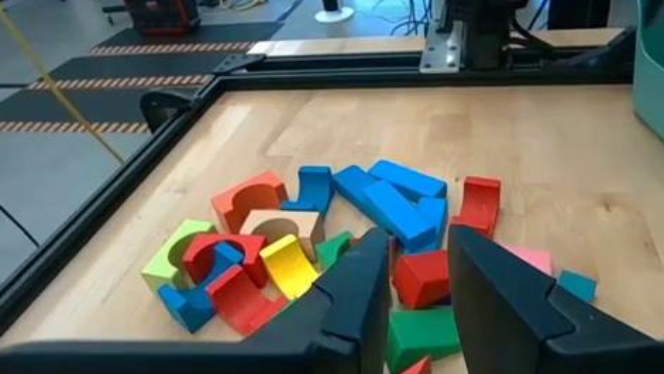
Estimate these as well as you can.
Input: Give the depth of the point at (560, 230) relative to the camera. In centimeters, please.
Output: 35.6cm
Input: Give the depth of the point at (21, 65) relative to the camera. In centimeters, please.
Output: 371.9cm
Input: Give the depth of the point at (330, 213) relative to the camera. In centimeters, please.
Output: 42.0cm
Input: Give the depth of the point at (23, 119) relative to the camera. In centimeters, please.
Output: 289.3cm
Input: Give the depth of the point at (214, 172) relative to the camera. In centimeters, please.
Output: 50.7cm
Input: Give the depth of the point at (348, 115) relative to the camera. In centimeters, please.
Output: 55.9cm
